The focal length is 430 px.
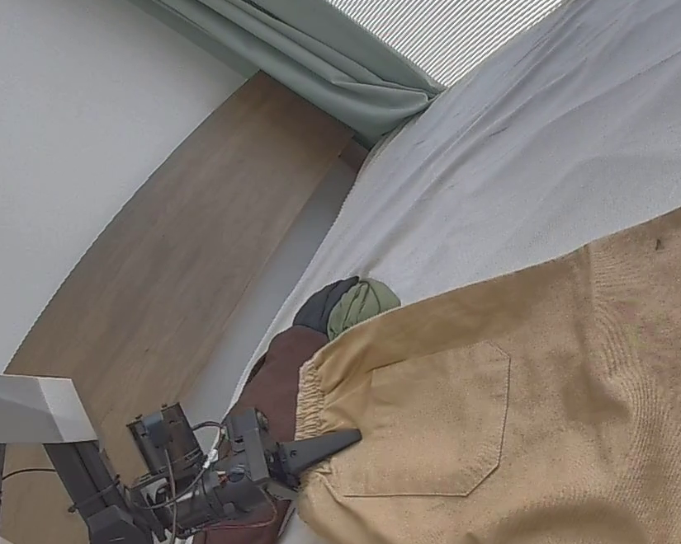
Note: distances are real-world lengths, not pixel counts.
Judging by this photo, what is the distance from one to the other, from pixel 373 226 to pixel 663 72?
1.884ft

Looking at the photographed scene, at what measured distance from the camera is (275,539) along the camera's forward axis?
0.43 metres

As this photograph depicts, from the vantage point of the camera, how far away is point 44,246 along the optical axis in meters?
0.97

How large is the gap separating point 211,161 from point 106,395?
2.276 ft

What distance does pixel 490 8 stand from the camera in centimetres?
109.2

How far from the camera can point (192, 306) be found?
1053 millimetres

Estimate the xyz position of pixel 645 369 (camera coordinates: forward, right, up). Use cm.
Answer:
(19.1, 16.4, -4.7)

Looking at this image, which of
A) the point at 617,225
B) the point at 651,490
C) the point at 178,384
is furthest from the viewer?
the point at 178,384

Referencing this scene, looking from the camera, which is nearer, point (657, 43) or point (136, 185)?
point (657, 43)

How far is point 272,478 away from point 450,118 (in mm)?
901

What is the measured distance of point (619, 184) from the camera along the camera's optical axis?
328 millimetres

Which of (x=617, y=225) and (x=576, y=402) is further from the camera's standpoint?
(x=617, y=225)

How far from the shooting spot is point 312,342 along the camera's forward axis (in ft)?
2.03

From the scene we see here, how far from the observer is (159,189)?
44.70 inches

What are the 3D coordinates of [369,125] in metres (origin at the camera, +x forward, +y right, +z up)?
(1.394, 0.086, 0.477)

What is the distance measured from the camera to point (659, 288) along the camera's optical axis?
212 millimetres

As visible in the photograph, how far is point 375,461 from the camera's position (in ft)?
1.04

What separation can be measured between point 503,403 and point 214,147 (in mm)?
1191

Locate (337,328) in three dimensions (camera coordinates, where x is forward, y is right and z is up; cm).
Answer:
(59.0, -0.5, -7.7)

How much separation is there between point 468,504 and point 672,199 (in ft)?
0.87

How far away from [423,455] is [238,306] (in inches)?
35.23

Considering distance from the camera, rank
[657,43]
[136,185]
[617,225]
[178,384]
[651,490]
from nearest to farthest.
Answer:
[651,490] → [617,225] → [657,43] → [178,384] → [136,185]

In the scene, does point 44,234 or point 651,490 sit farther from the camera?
point 44,234
